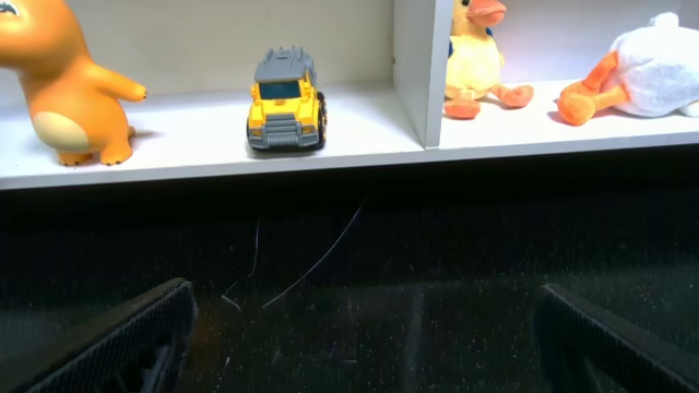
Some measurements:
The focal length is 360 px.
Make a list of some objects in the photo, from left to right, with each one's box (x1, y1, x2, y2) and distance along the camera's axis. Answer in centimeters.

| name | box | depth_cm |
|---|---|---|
| orange dinosaur figurine | [0, 0, 146, 166] | 26.7 |
| yellow toy truck | [247, 47, 327, 151] | 27.1 |
| yellow duck plush toy | [445, 0, 534, 119] | 34.4 |
| white plush toy | [558, 13, 699, 126] | 29.4 |

